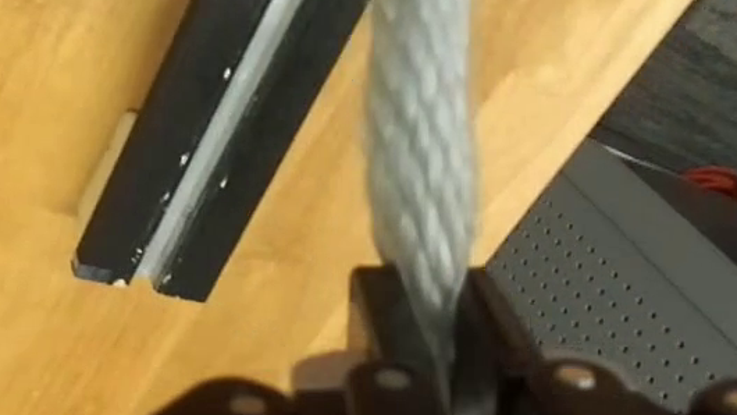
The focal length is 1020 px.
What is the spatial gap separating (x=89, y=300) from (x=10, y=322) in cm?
4.3

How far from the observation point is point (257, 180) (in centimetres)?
45.8

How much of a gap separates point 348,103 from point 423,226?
1.218 feet

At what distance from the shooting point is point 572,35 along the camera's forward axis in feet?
1.793

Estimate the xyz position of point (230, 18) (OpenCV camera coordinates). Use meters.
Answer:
(-0.056, -0.076, 0.409)

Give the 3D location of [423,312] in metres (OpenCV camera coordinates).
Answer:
(0.008, 0.016, 0.158)

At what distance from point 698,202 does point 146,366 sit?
983 millimetres

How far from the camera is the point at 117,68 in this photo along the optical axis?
0.464 m

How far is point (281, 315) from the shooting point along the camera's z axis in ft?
1.914

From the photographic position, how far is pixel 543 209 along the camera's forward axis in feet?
4.411

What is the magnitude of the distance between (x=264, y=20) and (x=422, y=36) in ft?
0.893

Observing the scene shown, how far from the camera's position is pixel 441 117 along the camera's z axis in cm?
15.2

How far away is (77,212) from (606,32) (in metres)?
0.289

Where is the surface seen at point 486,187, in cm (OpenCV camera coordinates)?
(6.4, -1.1, 58.3)

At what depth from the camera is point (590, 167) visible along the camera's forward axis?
1.317m

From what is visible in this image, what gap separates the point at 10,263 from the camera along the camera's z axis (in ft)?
1.641

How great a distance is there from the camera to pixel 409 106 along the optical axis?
5.98 inches

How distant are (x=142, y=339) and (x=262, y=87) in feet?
0.634
